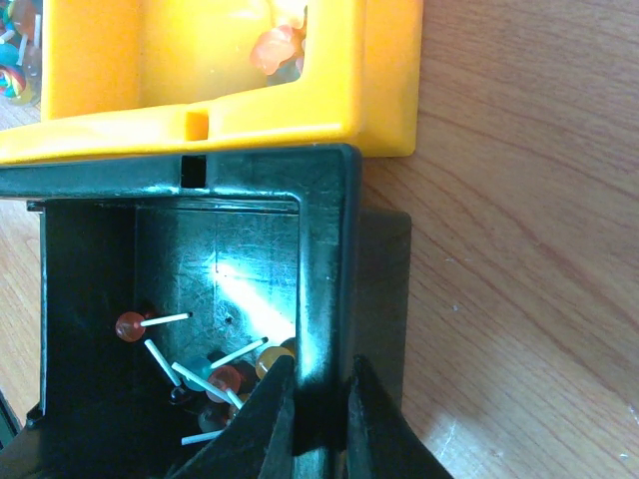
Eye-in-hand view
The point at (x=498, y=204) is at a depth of 12.3 cm.
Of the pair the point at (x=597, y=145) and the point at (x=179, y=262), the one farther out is the point at (x=179, y=262).
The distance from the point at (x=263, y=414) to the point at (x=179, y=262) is 14.0 cm.
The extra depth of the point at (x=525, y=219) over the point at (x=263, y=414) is 5.6 cm.
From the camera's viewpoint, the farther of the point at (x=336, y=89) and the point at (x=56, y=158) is the point at (x=56, y=158).
